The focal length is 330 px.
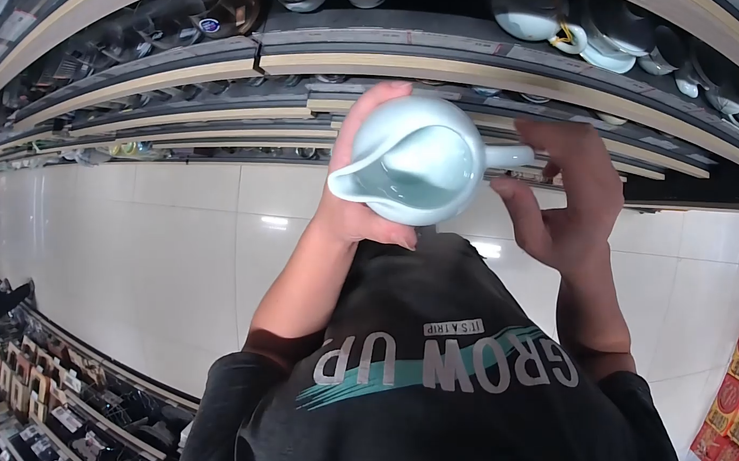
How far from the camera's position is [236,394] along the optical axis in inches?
9.74

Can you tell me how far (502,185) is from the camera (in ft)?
0.62

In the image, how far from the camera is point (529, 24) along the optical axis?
10.05 inches

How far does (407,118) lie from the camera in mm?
169

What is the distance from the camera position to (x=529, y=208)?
0.20 m

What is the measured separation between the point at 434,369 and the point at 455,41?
0.31m

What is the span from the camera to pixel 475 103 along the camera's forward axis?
0.50 meters

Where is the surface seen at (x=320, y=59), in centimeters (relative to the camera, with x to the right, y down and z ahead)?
(-6.0, -19.6, 34.2)

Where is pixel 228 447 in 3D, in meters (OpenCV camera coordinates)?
(-0.102, 0.150, 0.178)

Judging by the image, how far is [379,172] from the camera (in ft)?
0.79

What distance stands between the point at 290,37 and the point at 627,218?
5.216ft

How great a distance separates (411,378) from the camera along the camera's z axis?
0.22 m

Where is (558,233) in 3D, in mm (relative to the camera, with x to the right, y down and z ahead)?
(128, 2, 199)

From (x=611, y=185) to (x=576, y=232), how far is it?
0.04m

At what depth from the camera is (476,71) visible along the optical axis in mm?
314

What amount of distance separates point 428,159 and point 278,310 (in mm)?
228

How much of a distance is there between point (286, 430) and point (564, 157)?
247 mm

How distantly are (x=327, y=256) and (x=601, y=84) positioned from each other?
372 mm
